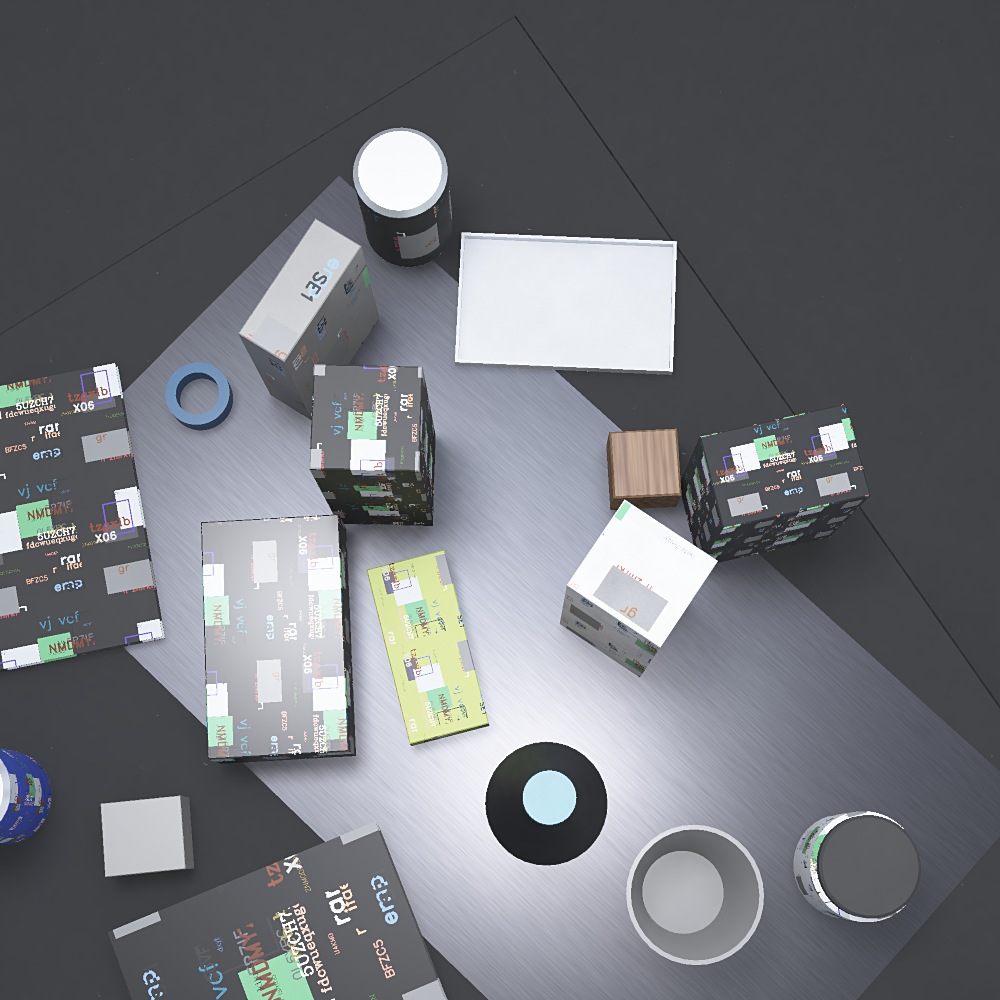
[request] Tell me how far into the scene the box at x=773, y=484 sits, measured from the camera.
[a] 125 cm
[b] 243 cm
[c] 65 cm
[d] 33 cm
[reply] [a] 125 cm
[request] From the camera, how far is the block at x=147, y=836?
[a] 202 cm
[b] 134 cm
[reply] [b] 134 cm
[request] Please give distance of the surface at x=496, y=395 from the surface at x=171, y=366.
[a] 14 cm
[b] 43 cm
[c] 24 cm
[reply] [c] 24 cm
[request] Tell me how far into the scene the jar at x=857, y=866 sits, measured from the camera.
[a] 127 cm
[b] 203 cm
[reply] [a] 127 cm
[request] What is the depth value of the surface at x=676, y=855?
[a] 137 cm
[b] 205 cm
[c] 306 cm
[d] 92 cm
[reply] [a] 137 cm
